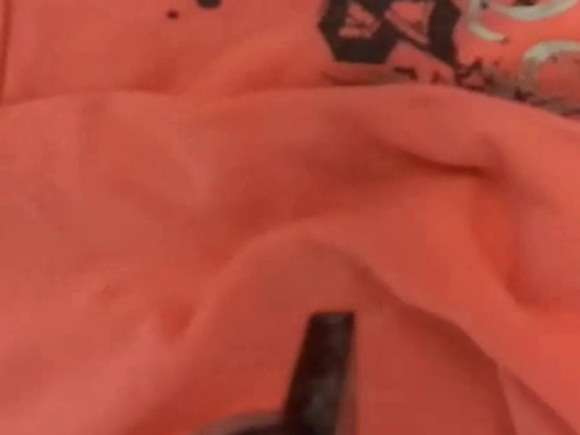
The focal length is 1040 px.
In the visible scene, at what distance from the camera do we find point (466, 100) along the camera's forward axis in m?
0.196

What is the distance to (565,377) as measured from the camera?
0.656 ft

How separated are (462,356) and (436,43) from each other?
66 mm

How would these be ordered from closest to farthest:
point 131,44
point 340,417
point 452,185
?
1. point 340,417
2. point 452,185
3. point 131,44

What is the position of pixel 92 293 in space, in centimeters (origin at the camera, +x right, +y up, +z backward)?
(-4.5, -1.8, -24.9)

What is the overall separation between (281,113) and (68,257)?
2.63 inches

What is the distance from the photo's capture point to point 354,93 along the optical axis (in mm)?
207

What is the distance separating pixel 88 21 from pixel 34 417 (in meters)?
0.098

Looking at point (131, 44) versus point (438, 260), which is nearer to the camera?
point (438, 260)

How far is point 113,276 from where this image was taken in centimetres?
24.6

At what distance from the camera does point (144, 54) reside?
9.05 inches

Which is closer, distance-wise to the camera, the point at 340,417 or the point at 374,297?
the point at 340,417

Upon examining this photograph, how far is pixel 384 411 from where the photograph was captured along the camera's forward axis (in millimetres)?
224

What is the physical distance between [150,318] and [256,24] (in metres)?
0.072

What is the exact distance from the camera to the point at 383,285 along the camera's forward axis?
0.217 meters

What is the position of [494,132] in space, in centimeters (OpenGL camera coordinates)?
(3.9, 1.6, -19.6)

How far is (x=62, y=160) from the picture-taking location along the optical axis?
0.241 meters

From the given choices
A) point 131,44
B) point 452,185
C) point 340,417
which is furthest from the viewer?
point 131,44

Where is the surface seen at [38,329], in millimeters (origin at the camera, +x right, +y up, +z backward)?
(-59, -27, -257)

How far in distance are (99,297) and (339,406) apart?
12.9 centimetres

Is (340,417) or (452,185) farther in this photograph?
(452,185)

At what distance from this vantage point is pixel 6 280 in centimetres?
25.6

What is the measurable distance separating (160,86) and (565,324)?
0.101m
